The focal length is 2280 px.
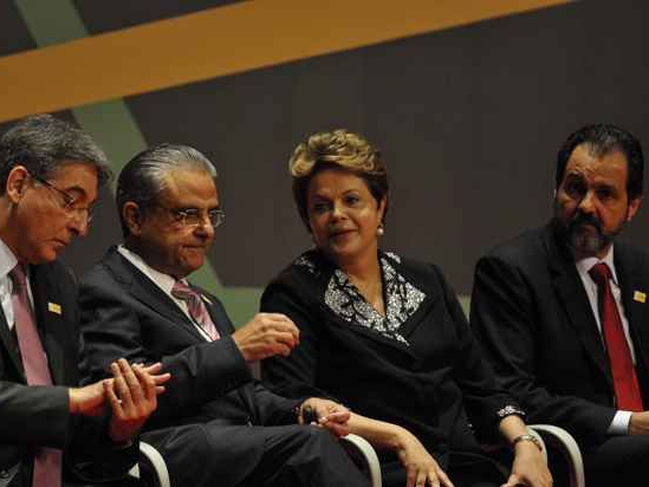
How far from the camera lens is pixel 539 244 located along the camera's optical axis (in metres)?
8.46

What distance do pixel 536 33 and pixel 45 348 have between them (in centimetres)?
429

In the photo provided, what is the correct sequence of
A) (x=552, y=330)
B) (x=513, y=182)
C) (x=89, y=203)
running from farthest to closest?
(x=513, y=182) > (x=552, y=330) > (x=89, y=203)

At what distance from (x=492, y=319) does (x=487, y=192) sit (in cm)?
213

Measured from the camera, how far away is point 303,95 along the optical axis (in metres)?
10.7

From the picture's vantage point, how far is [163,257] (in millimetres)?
7120

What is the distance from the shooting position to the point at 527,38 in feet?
32.9

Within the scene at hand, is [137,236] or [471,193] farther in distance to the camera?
[471,193]

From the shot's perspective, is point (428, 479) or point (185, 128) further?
point (185, 128)

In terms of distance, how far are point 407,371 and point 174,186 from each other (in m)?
0.97

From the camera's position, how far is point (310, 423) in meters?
6.60

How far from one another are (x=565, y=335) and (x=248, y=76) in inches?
121

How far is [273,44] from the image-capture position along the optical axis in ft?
35.0

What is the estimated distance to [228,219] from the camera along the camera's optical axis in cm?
1093

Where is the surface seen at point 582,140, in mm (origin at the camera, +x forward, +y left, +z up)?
(8510, -964, 387)

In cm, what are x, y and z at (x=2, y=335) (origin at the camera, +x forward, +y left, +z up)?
(587, 83, -24)

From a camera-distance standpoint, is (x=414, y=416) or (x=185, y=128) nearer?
(x=414, y=416)

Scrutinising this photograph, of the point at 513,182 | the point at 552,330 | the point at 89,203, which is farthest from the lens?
the point at 513,182

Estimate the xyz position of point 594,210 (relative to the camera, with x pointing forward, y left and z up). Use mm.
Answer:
(8315, -985, 119)

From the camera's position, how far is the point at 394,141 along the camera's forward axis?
10483 mm

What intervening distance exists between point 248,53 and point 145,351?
4212 millimetres

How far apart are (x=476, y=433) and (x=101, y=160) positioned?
79.2 inches

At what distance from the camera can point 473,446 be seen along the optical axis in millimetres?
7533
